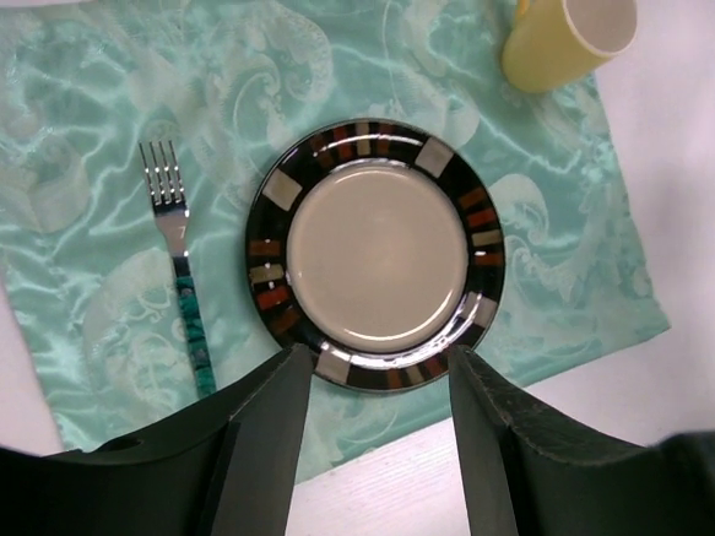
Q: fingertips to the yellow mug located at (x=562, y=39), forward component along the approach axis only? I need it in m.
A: Around 0.322 m.
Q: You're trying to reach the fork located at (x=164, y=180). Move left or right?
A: Left.
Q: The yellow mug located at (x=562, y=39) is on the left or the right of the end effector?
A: Right.
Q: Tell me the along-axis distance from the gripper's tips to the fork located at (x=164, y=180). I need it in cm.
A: Around 20.8 cm.
